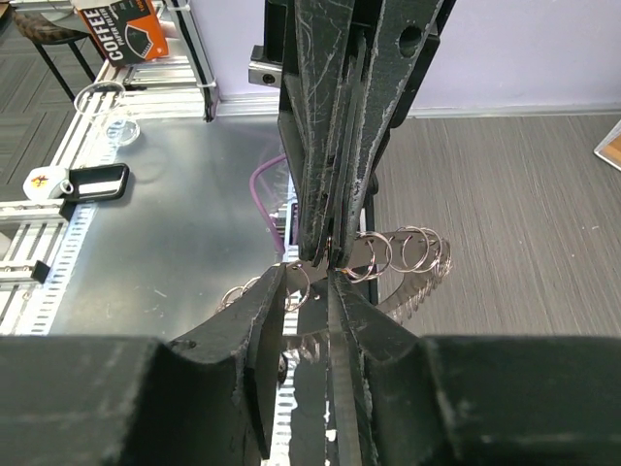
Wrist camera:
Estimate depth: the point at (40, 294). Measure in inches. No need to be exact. about 23 in
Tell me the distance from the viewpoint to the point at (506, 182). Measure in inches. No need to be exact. about 25 in
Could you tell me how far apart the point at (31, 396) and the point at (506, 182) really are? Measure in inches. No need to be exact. about 27 in
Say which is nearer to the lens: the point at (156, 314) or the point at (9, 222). the point at (156, 314)
